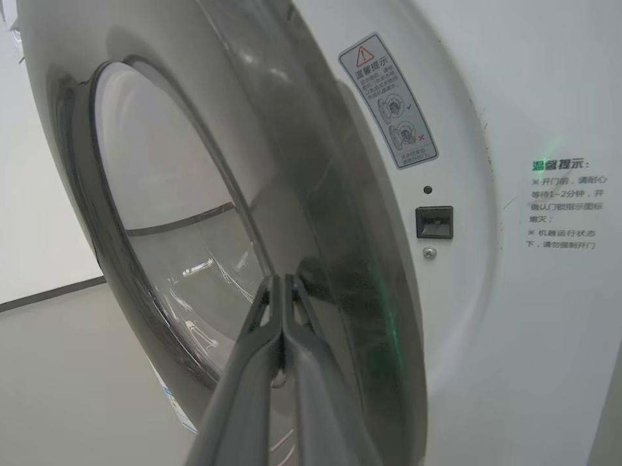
Q1. How far off is the point at (x=69, y=448) from whoever took this picture?
A1. It's 23.8 inches away.

Q2. the depth at the point at (x=10, y=439)?
A2. Roughly 25.1 inches from the viewpoint.

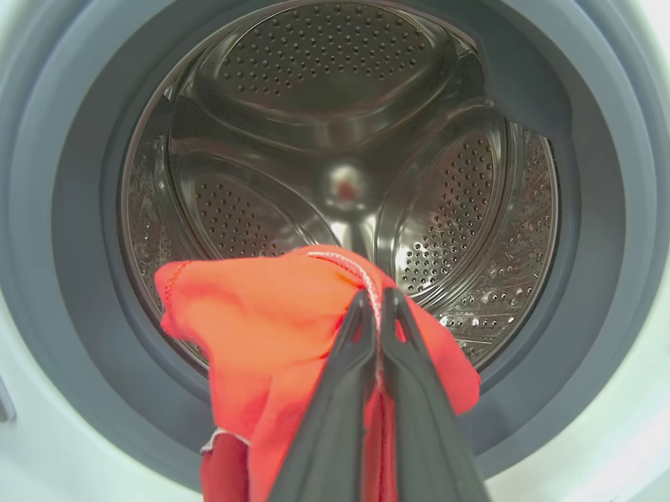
Q3. How far off is the point at (x=151, y=69) from whoever took this picture?
A3. It's 6.1 inches away.

Q4. the depth at the point at (x=83, y=328)?
A4. Roughly 7.0 inches from the viewpoint.

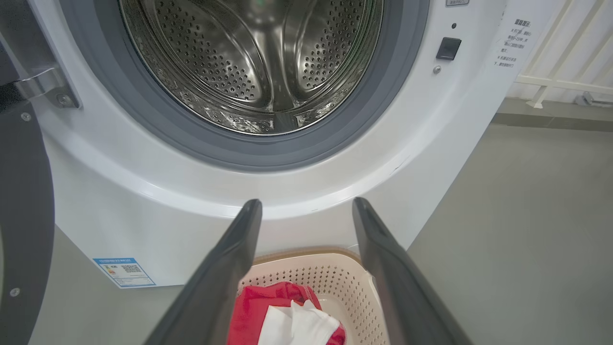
Q5. How far off is the cream basket @ (x=344, y=283) from whoever took this picture?
A5. It's 16.7 inches away.

Q6. the depth at the blue sticker @ (x=125, y=270)?
A6. Roughly 15.3 inches from the viewpoint.

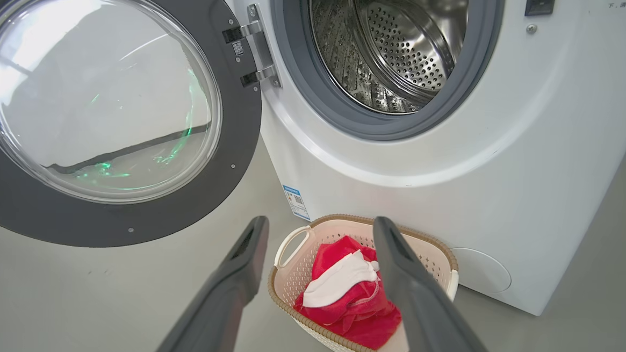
Q7. How far off is the basket @ (x=441, y=252) from whoever took this picture?
A7. It's 16.3 inches away.

Q8. the depth at the point at (x=361, y=77)?
A8. Roughly 24.6 inches from the viewpoint.

